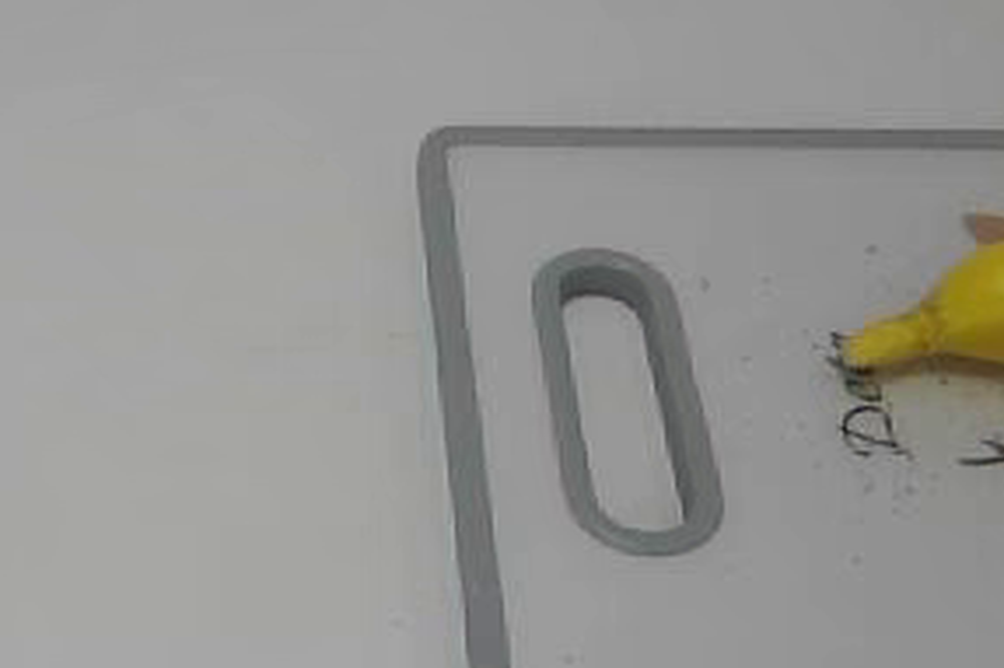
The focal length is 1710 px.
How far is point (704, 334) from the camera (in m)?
0.476
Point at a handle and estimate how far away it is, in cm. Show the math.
Position in the image: (603, 274)
Edge pixels: (553, 417), (697, 388)
Size in the image = sqrt((697 - 553)^2 + (417 - 388)^2) = 147 px
Actual size: about 4.1 cm
Depth = focal length * actual size / size in the image = 1710 * 4.1 / 147 = 47.7 cm
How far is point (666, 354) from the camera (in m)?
0.469
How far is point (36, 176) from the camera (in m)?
0.522
